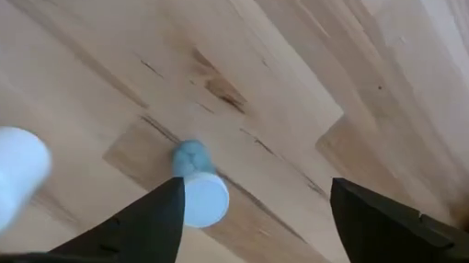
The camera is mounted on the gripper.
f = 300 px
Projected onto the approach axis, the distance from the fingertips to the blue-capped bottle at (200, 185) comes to 2.5 centimetres.
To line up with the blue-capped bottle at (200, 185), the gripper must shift left.
